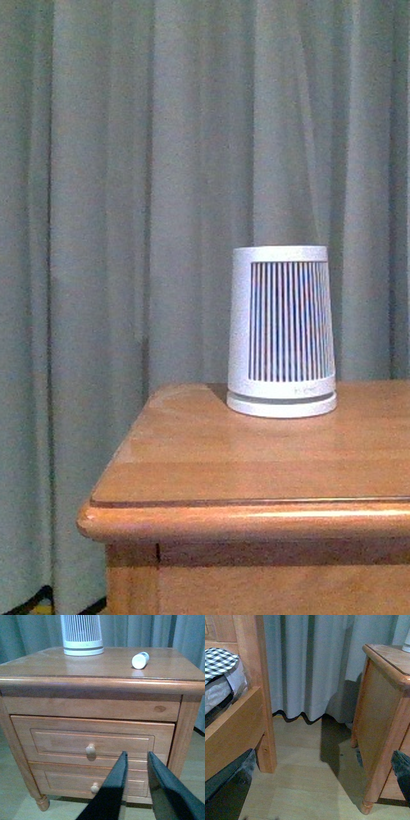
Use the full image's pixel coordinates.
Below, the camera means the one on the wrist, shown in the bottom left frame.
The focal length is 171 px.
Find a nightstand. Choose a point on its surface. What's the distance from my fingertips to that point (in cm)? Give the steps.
Where the fingertips would meet: at (135, 757), depth ≈ 10.0 cm
Nightstand: at (92, 706), depth ≈ 35.7 cm
Ahead = object depth - fingertip depth = 35.7 - 10.0 = 25.7 cm
Right of the fingertips ≈ -6.9 cm
Down from the fingertips ≈ -5.0 cm
Distance = √(ahead² + right² + down²) = √(25.7² + (-6.9)² + (-5.0)²) = 27.1 cm
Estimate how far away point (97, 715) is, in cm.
36.9
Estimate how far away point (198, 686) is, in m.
0.305
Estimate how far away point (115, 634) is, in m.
0.806
